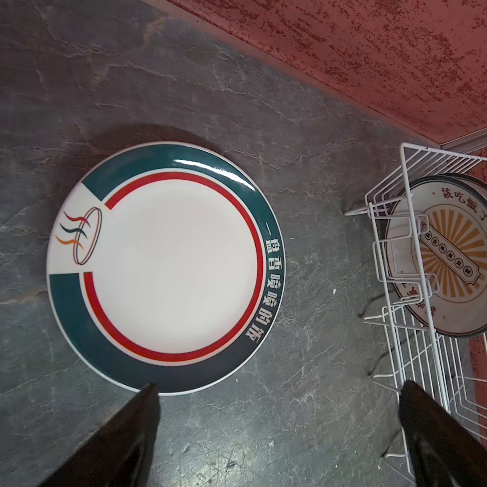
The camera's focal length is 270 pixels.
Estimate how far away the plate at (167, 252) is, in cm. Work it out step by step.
Real size ≈ 20.0 cm
Edges: (47, 252), (284, 282)
Apparent size = √((284 - 47)² + (282 - 252)²) = 239 px
Distance from the camera = focal length · real size / apparent size = 270 · 20.0 / 239 = 22.6 cm
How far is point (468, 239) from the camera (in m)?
0.332
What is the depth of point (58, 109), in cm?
21.4
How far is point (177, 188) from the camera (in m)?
0.257
